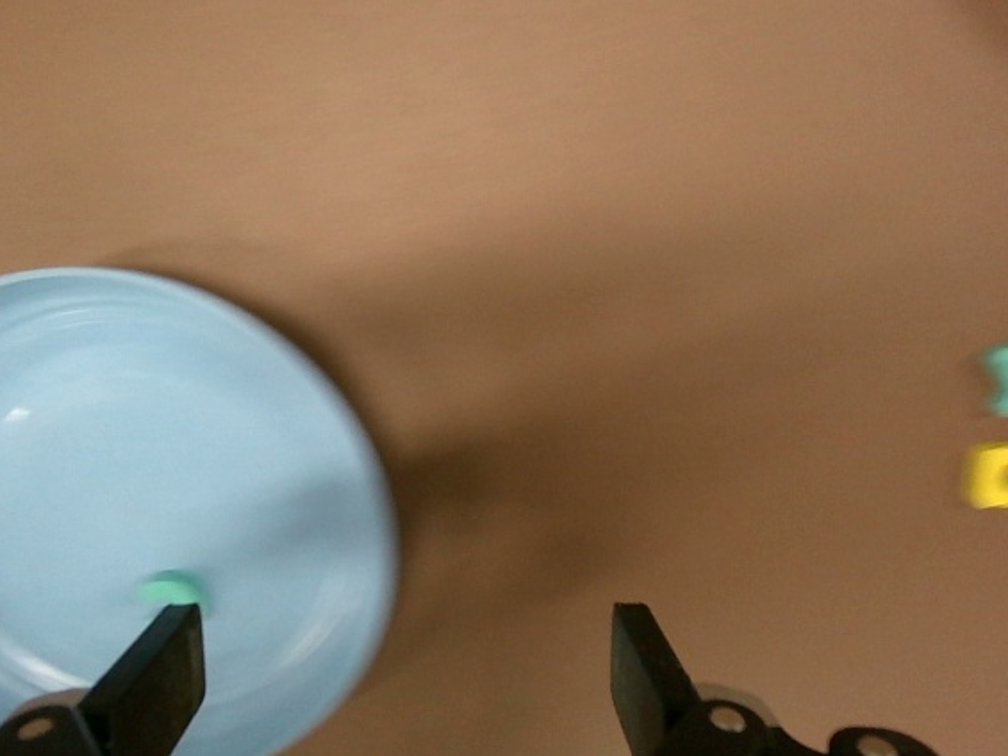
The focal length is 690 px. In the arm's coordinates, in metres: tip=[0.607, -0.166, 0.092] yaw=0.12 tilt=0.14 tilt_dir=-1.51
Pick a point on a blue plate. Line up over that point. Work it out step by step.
Blue plate: at (38, 455)
Going straight down, the gripper lands at: (427, 464)
Error right in the image ≈ -0.143 m
Error up in the image ≈ 0.008 m
Image right, in the arm's axes = (cos(yaw), sin(yaw)) = (cos(0.12), sin(0.12)) = (0.993, 0.120)
Image up, in the arm's axes = (-sin(yaw), cos(yaw)) = (-0.120, 0.993)
Move = error right × image right + error up × image up = -0.143 × (0.993, 0.120) + 0.008 × (-0.120, 0.993) = (-0.143, -0.009) m
Goal = tip + move = (0.607, -0.166) + (-0.143, -0.009) = (0.464, -0.175) m
Length of the move = √((-0.143)² + (-0.009)²) = 0.143 m
Already lined up (within 0.02 m)? 0.143 ≥ 0.02, so no
